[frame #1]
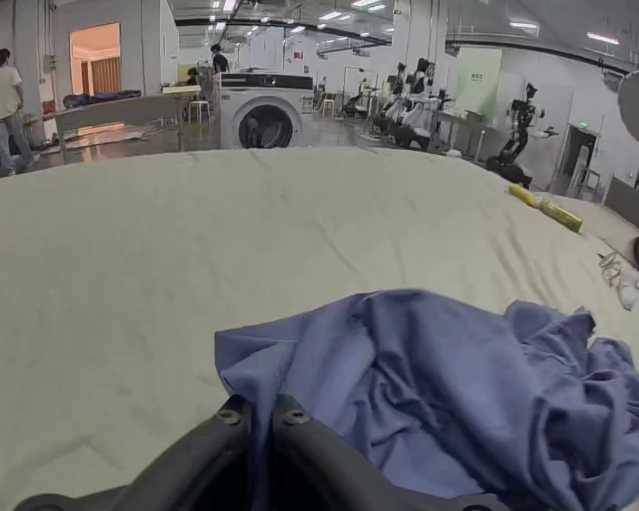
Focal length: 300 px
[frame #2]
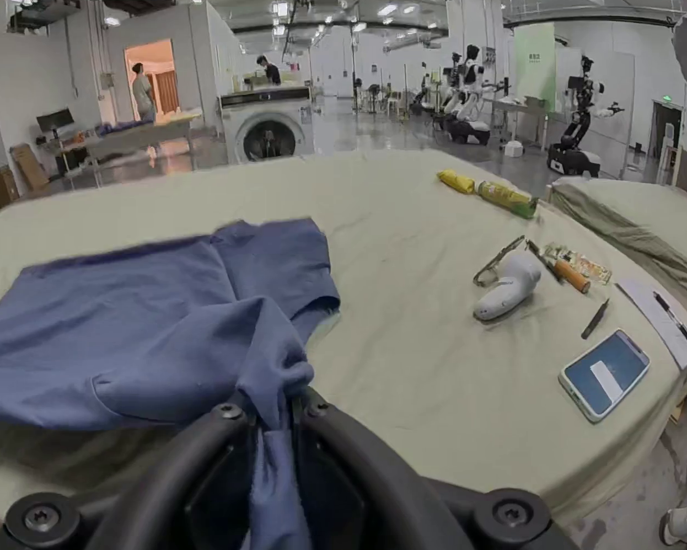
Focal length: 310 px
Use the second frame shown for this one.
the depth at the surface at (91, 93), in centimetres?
406.4 centimeters
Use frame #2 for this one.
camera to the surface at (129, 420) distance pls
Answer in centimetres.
19.9 centimeters
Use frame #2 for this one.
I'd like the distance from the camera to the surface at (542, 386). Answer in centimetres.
29.4 centimeters
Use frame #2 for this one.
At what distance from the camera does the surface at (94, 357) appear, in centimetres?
28.6 centimeters
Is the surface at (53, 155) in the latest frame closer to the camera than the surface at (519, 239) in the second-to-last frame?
no
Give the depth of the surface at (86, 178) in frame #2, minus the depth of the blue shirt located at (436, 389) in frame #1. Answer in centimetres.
353.6 centimeters
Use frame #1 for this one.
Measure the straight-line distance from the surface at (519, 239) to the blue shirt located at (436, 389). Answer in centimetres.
53.4 centimeters
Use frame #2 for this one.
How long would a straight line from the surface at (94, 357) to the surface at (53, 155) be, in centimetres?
655.0 centimeters
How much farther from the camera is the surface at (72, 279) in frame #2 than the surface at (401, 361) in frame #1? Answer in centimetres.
23.9 centimeters
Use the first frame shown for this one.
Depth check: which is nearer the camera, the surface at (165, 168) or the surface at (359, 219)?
the surface at (359, 219)
